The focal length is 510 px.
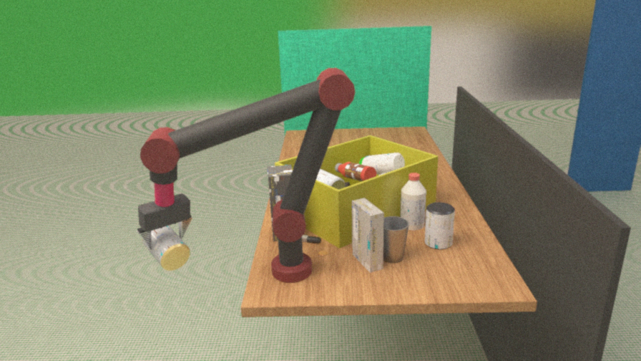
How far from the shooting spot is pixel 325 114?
3.622 feet

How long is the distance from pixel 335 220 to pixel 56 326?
165.2 centimetres

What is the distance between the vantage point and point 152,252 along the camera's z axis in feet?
3.90

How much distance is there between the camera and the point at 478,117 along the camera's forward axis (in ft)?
6.71

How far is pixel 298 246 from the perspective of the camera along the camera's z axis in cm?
122.6

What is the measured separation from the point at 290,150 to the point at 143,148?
45.40 inches

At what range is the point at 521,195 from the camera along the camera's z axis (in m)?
1.60

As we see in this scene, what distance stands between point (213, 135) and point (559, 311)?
40.06 inches

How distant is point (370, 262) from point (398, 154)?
1.404 ft

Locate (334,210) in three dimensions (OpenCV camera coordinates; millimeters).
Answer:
(37, 82, 1355)

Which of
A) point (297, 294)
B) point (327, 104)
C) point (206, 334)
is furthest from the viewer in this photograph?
point (206, 334)

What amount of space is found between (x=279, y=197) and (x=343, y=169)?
11.25 inches

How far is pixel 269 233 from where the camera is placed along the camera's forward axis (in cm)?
147.8

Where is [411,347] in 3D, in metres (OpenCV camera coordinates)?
(0.378, 0.692, 2.093)

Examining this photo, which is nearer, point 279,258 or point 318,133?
point 318,133

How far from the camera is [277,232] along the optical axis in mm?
1185

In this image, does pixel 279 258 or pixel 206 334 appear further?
pixel 206 334

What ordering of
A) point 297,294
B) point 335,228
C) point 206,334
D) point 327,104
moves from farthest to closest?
point 206,334, point 335,228, point 297,294, point 327,104

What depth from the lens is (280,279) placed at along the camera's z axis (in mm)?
1235

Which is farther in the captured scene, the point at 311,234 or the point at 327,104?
the point at 311,234

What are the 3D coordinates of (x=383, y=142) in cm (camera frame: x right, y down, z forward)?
(21.2, -13.0, 171.0)

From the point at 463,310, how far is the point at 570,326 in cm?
35.5

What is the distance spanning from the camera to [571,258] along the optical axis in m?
1.28
